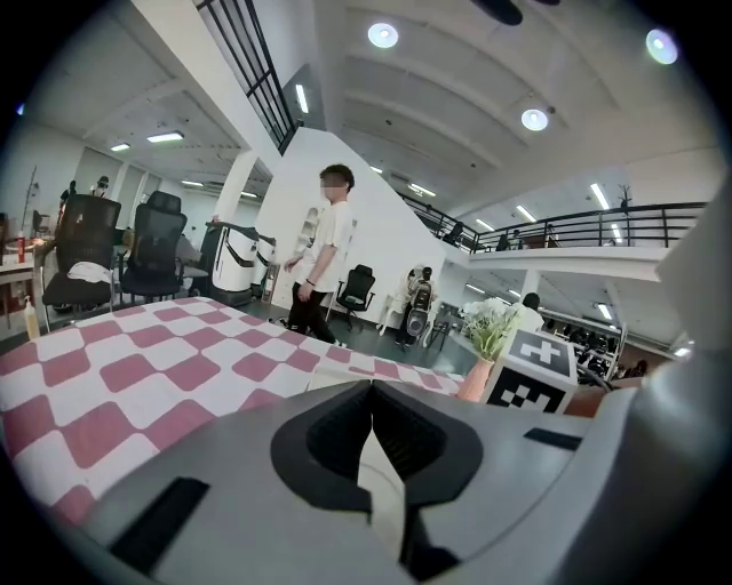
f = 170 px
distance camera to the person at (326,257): 1.27 m.
